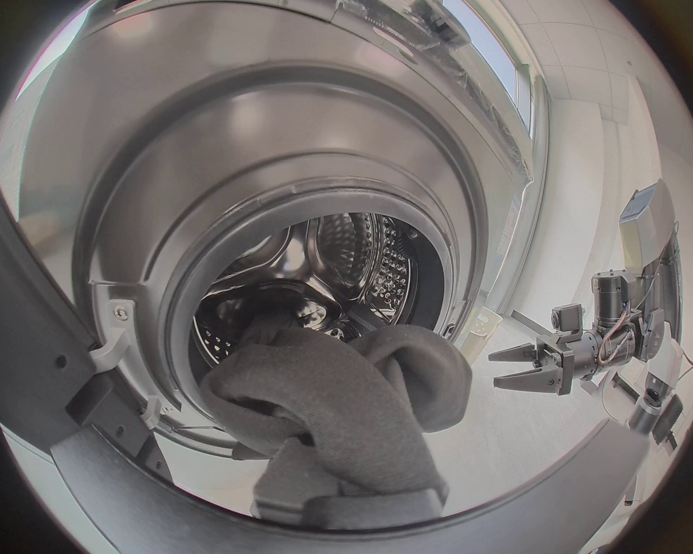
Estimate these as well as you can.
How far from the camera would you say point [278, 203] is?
Somewhere near 0.095m.
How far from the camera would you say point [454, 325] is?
Somewhere near 0.278m.
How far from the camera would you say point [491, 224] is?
Somewhere near 0.201m.
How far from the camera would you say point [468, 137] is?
Somewhere near 0.126m.
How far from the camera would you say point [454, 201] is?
Somewhere near 0.160m.
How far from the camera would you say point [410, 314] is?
Somewhere near 0.282m.
